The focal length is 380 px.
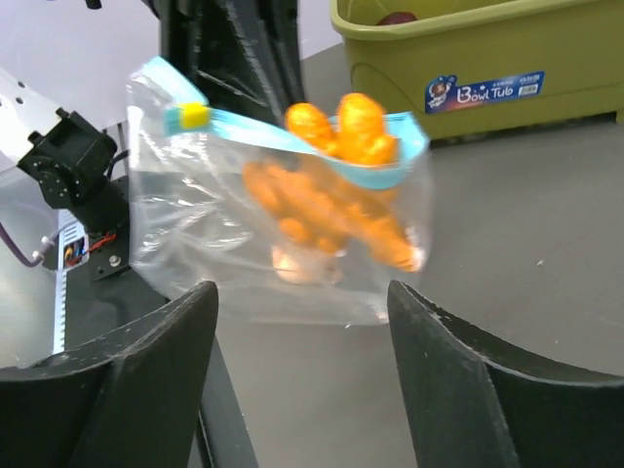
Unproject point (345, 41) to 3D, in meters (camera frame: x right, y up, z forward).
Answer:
(0.036, 0.209, 0.406)

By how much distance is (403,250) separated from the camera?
194mm

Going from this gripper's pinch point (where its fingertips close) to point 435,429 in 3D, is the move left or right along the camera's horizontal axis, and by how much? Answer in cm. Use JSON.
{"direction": "right", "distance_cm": 3.4}

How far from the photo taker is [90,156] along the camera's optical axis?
43.4cm

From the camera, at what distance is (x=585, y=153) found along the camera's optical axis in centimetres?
42.3

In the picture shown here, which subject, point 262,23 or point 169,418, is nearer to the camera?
point 169,418

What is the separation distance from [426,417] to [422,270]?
11.19 inches

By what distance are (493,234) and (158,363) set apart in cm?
36.7

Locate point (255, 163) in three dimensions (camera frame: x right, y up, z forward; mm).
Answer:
(-27, 36, 188)

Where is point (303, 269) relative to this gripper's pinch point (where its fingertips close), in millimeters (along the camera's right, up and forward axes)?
(-1, 3, 59)

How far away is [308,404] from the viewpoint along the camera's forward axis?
1.044ft

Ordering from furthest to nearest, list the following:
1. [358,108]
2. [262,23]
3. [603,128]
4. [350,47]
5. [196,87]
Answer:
1. [603,128]
2. [350,47]
3. [196,87]
4. [262,23]
5. [358,108]

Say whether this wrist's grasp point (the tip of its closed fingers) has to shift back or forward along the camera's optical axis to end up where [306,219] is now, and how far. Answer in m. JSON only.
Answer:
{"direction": "forward", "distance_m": 0.045}

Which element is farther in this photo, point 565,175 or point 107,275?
point 107,275

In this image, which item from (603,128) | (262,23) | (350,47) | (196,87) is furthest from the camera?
(603,128)

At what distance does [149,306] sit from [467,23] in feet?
1.404

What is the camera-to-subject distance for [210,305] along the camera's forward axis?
0.437ft

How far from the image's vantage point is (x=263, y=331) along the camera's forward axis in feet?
1.220

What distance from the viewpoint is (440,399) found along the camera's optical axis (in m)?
0.092

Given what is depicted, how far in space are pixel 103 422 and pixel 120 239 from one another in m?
0.477

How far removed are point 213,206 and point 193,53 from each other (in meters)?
0.091

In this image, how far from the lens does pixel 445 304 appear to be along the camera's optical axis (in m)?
0.346

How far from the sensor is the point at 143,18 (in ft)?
2.149

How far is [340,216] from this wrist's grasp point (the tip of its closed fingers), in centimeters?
5.2

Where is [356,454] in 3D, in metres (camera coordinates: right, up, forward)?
(0.033, -0.164, 0.286)

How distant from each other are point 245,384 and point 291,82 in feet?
0.847

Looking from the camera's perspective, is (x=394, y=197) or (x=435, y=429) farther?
(x=394, y=197)
